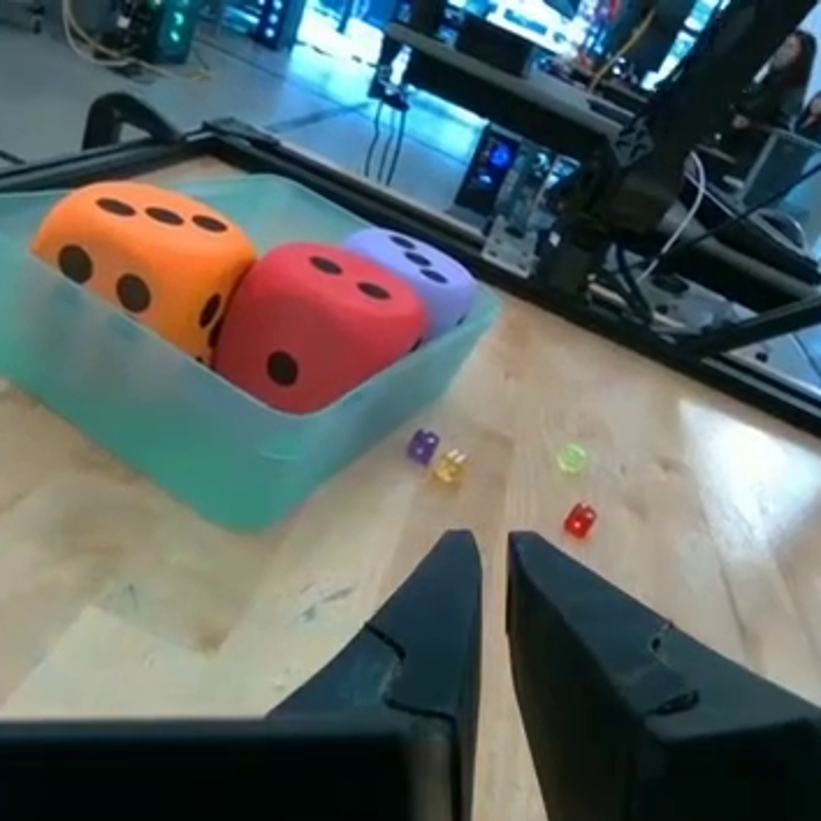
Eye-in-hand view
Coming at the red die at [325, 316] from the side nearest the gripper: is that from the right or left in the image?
right
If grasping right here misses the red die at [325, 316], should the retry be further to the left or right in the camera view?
left
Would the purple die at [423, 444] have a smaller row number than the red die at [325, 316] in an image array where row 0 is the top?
no
